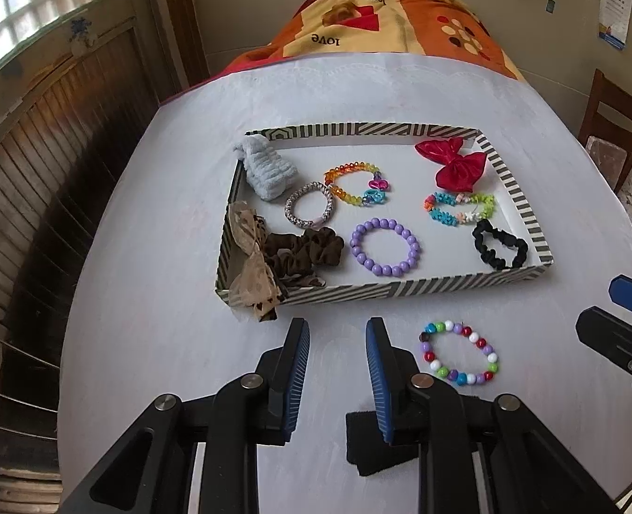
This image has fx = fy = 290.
<question>How far are the leopard-print bow at (x=250, y=262) and the black scrunchie at (x=500, y=245) from each other, in millimetres? Answer in JSON.</question>
<answer>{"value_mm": 263}</answer>
<question>From the camera's point of view, is the white-covered table at (x=150, y=228) more than 770 millimetres away? Answer in JSON.</question>
<answer>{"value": false}</answer>
<question>How far into the scene is the leopard-print bow at (x=250, y=262), counting from the camera, in millimetres? Answer in JSON.</question>
<answer>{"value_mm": 232}</answer>
<question>Between pixel (x=228, y=234) and the red bow at (x=455, y=165), how much farther out is the latter, in millimetres? Answer in JSON.</question>
<answer>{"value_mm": 55}</answer>
<question>Who's farther from the camera here, pixel (x=247, y=340) or pixel (x=449, y=131)? Answer in JSON.</question>
<answer>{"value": "pixel (x=449, y=131)"}</answer>
<question>is the black scrunchie at (x=500, y=245) further away than 640 millimetres from cam
Answer in JSON.</question>
<answer>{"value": false}</answer>
<question>Is the brown scrunchie at (x=303, y=255) at less than 300 millimetres from the camera? Answer in JSON.</question>
<answer>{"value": true}</answer>
<question>Distance from the red bow at (x=455, y=165) to the white-covered table at (x=150, y=228), in millimetres? Answer in JSON.</question>
<answer>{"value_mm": 392}</answer>
